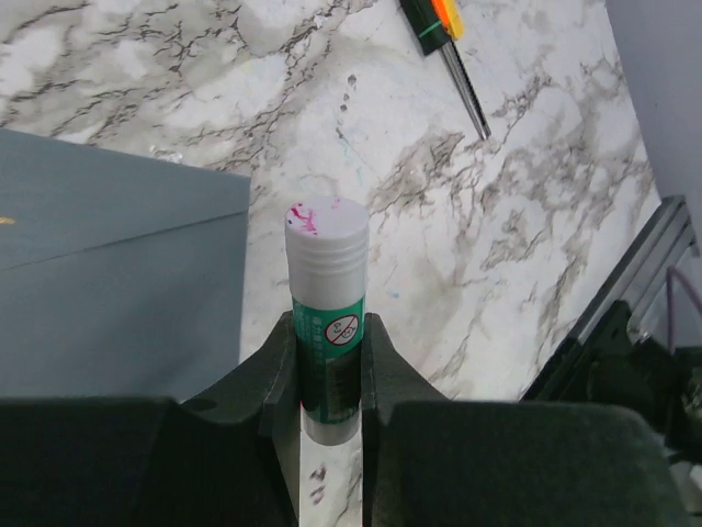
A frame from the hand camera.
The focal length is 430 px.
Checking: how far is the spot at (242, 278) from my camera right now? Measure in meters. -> around 0.217 meters
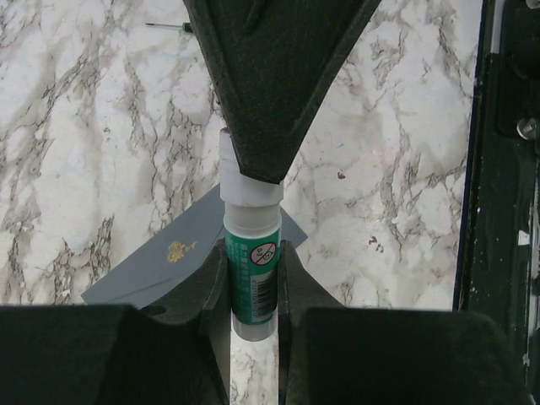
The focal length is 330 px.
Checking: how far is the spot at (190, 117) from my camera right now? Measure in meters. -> around 0.389 meters
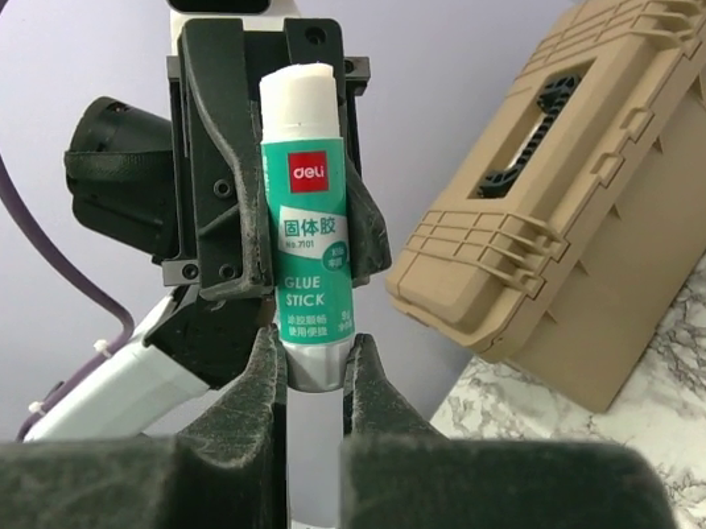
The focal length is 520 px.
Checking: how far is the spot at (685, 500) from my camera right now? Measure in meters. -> around 0.030 meters
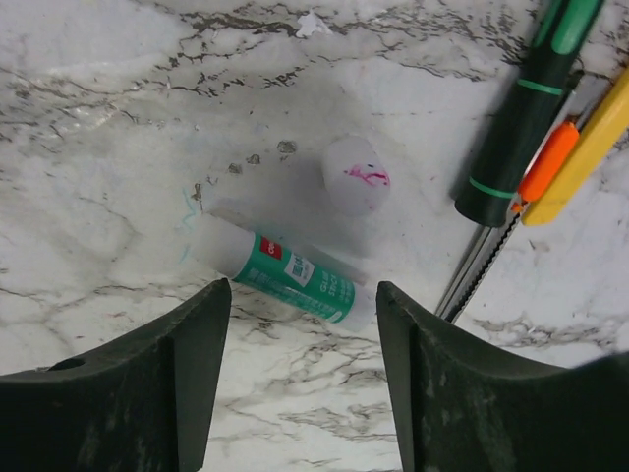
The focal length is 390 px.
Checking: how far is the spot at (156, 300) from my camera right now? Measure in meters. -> around 0.161 meters
